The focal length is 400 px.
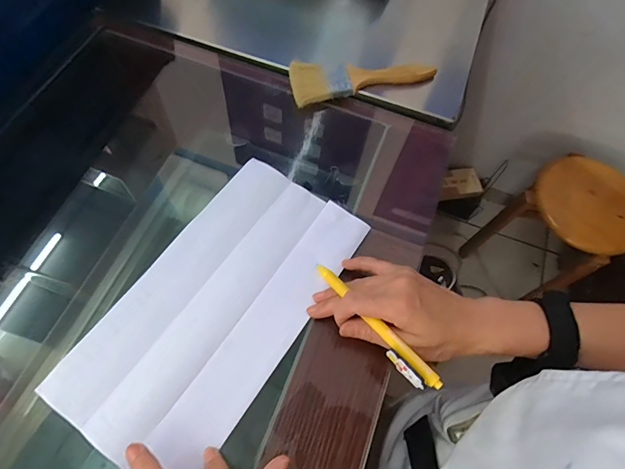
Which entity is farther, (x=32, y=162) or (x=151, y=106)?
(x=151, y=106)

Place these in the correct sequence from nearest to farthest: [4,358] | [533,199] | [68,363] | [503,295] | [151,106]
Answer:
[68,363], [533,199], [4,358], [503,295], [151,106]

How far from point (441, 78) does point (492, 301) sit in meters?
0.777

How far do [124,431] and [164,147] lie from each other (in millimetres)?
1748

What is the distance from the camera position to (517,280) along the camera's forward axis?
1454 millimetres

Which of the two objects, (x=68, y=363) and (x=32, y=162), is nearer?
(x=68, y=363)

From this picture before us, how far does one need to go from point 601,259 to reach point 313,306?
3.255 ft

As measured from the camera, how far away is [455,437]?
353mm

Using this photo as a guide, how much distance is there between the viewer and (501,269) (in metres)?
1.461

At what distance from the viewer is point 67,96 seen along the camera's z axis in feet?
2.155

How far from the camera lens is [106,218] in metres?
2.159

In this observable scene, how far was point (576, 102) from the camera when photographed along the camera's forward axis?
3.769 feet

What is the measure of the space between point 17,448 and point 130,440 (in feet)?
1.222

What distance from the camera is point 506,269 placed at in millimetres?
1460

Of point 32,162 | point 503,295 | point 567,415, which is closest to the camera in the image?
point 567,415

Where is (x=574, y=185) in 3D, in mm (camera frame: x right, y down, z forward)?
(713, -134, 1081)

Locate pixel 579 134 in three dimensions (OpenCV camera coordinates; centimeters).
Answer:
(84.0, -31.6, 124.8)

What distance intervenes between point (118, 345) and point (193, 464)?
0.120 metres

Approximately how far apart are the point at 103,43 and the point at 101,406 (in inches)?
22.43

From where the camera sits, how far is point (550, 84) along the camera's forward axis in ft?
3.573

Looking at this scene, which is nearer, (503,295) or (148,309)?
(148,309)

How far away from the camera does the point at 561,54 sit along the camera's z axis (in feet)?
3.370

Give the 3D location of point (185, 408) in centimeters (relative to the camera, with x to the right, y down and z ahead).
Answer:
(-10.6, 14.6, 33.3)
